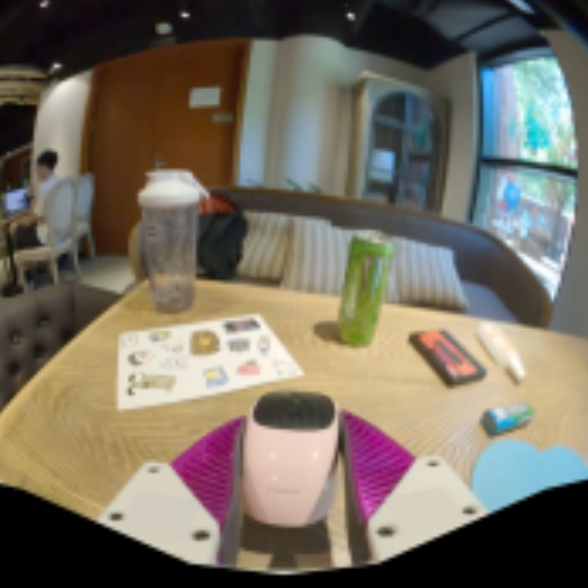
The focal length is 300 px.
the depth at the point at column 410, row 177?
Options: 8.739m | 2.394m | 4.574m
2.394m

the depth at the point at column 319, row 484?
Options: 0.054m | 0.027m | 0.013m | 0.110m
0.110m

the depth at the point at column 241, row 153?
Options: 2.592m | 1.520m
2.592m

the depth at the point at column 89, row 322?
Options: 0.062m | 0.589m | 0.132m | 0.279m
0.589m

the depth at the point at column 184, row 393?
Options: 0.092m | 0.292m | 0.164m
0.292m

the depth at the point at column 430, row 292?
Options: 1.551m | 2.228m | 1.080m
1.080m

